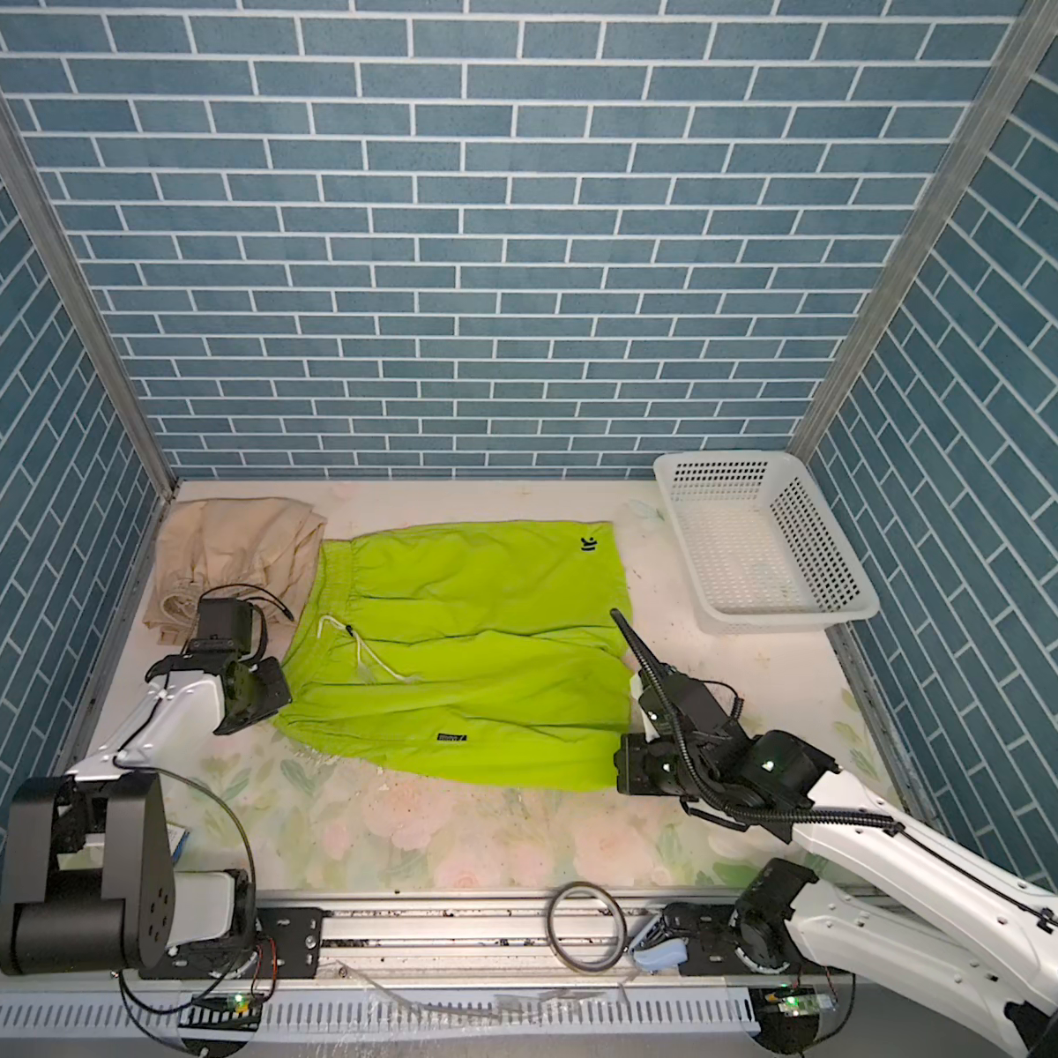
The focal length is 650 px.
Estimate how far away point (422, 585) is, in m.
1.075
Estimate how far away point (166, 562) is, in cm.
108.6
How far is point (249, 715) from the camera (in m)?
0.802
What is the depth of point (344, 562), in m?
1.094
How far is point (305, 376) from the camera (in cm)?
111.3
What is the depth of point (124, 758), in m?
0.482
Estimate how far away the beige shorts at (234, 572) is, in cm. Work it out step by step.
Real span ≈ 25.5 cm
Opposite edges: (157, 570), (311, 573)
Span in pixels = √((311 − 157)² + (573 − 570)²) = 154 px
Depth = focal length × real span ÷ span in pixels = 650 × 25.5 ÷ 154 = 107.6 cm
